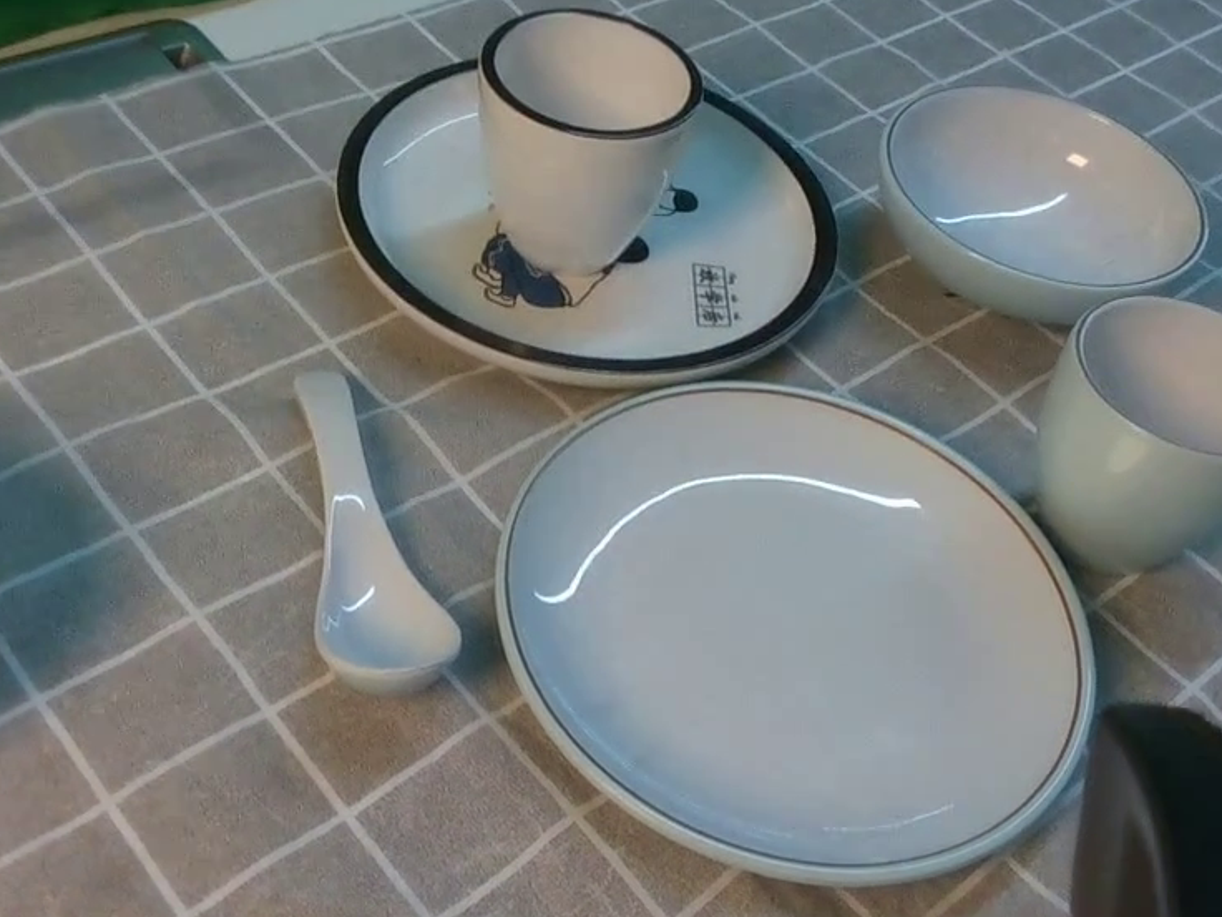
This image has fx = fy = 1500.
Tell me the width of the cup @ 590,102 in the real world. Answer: 70 millimeters
